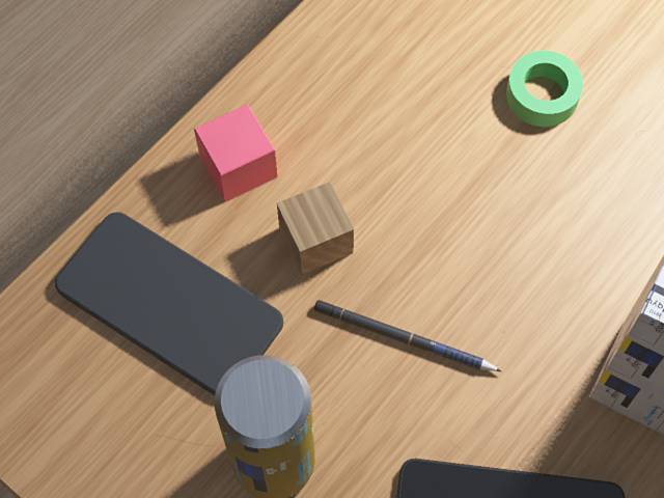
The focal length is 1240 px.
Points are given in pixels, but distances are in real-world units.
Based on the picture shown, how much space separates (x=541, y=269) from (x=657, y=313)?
184 millimetres

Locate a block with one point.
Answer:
(315,227)

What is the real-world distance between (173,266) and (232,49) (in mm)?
873

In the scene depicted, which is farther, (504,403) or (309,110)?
(309,110)

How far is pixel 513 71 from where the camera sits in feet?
2.945

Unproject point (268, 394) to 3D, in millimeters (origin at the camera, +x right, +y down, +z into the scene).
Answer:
(-35, 79, 679)

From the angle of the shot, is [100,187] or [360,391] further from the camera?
[100,187]

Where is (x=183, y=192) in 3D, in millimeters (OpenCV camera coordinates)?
(-105, -40, 880)

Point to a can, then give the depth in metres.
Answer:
(267, 425), 0.672 metres

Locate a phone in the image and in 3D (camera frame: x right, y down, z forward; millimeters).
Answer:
(167, 301), at (-110, 35, 837)

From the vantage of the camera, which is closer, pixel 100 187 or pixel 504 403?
pixel 504 403

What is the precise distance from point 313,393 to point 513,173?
0.707 ft

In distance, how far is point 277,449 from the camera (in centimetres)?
67.9

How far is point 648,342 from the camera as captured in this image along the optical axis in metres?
0.702

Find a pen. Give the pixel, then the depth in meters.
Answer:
[404,336], 0.827 meters

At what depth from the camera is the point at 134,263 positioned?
0.849 meters

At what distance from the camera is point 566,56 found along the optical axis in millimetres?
925

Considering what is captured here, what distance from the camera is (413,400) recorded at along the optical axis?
0.817 metres

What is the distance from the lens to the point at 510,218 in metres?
0.870

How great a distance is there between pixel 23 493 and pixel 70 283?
0.464 feet

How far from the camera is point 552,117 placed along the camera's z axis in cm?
88.9
